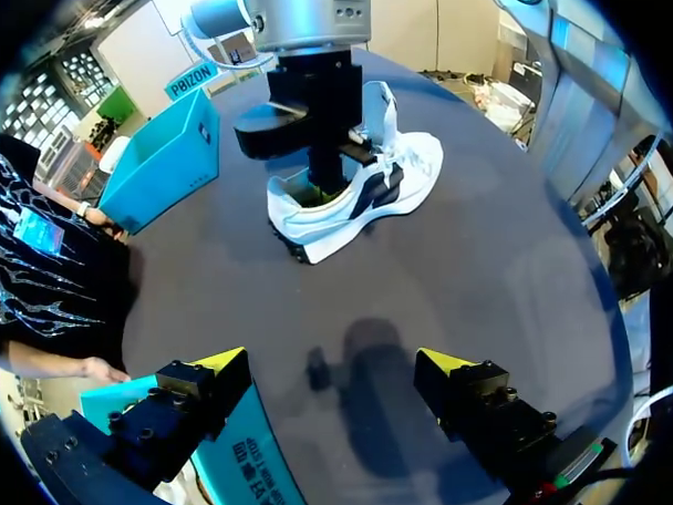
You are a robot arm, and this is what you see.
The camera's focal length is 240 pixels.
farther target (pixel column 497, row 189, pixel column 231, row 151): pixel column 231, row 151
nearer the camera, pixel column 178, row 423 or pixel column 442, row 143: pixel column 178, row 423
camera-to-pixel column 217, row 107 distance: 0.667 metres
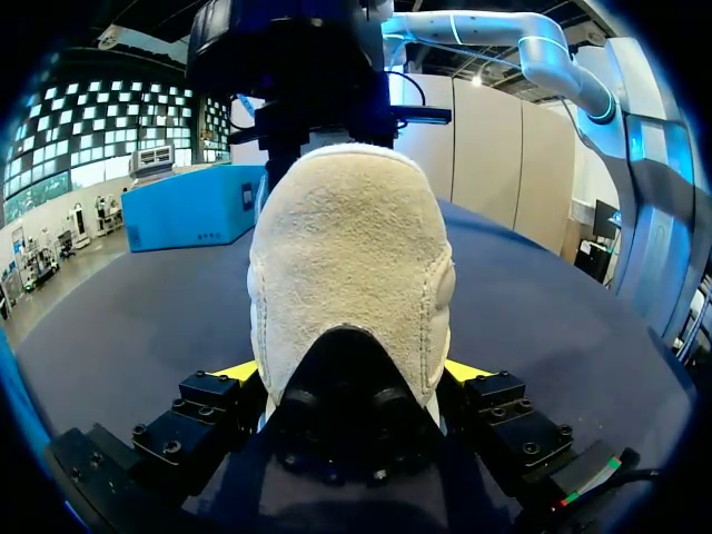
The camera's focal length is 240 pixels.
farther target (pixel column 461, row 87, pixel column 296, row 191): pixel column 461, row 87
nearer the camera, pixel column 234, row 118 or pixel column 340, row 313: pixel column 340, row 313
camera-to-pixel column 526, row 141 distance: 1.675 metres
